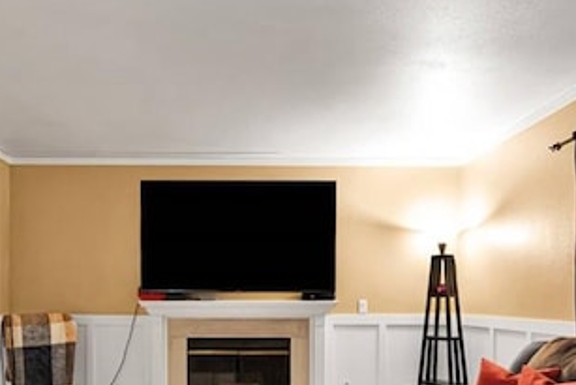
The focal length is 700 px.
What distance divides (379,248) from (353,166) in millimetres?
738

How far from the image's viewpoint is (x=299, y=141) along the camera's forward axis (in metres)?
5.45

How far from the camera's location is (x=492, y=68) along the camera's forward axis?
385 centimetres

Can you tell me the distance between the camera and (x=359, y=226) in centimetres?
605

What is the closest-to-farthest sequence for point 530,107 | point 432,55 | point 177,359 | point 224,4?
point 224,4
point 432,55
point 530,107
point 177,359

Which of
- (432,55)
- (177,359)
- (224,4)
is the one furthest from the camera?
(177,359)

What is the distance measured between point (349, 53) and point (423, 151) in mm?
2406

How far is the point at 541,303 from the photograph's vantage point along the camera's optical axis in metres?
4.45

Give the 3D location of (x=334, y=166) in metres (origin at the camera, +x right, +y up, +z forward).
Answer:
(0.39, 0.21, 6.09)

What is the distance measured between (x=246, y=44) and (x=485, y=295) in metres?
2.99

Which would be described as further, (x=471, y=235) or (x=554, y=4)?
(x=471, y=235)

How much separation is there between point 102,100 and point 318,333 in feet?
8.69

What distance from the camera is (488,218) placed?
17.8 feet

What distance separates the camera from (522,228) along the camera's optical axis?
15.8 ft

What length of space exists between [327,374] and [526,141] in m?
2.42

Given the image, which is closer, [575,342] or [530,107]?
[575,342]

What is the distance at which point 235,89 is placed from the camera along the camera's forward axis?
13.4ft

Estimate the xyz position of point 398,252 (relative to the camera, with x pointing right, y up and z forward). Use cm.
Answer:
(94, -52, 606)

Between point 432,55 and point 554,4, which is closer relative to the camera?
point 554,4

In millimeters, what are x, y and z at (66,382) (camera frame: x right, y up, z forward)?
(-1732, -1477, 5275)

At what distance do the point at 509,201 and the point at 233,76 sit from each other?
231 centimetres

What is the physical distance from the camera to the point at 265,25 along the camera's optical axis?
10.4ft

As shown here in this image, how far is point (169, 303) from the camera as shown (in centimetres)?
561
